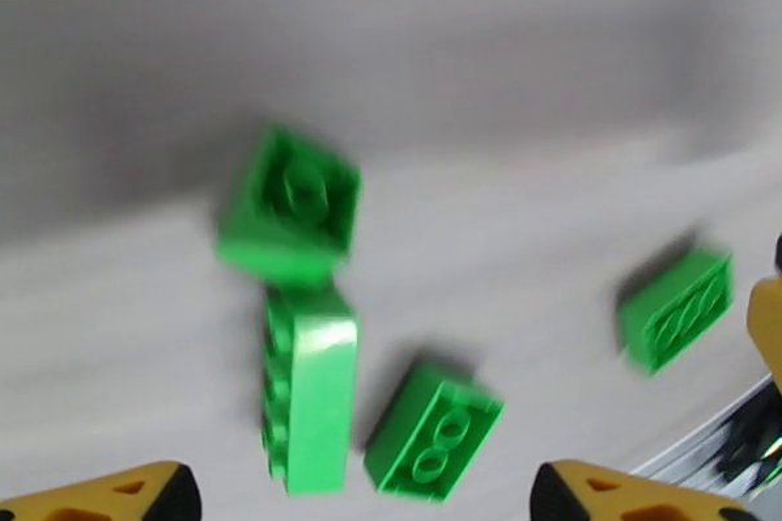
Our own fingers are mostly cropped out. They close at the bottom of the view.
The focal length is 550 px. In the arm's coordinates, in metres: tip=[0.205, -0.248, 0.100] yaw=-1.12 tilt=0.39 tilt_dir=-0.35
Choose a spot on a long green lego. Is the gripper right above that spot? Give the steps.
Long green lego: pixel (310, 327)
Where the gripper would land: (287, 367)
Gap right in the image: about 0.007 m
Gap up in the image: about 0.011 m
Image right, in the arm's axes = (cos(yaw), sin(yaw)) = (cos(-1.12), sin(-1.12)) = (0.436, -0.900)
Image up, in the arm's axes = (-sin(yaw), cos(yaw)) = (0.900, 0.436)
Move = gap right * image right + gap up * image up = 0.007 * (0.436, -0.900) + 0.011 * (0.900, 0.436) = (0.013, -0.002) m
Goal = tip + move = (0.205, -0.248) + (0.013, -0.002) = (0.218, -0.250) m
Distance to move = sqrt(0.013^2 + (-0.002)^2) = 0.013 m
Lined up (within 0.02 m)? 0.013 < 0.02, so yes
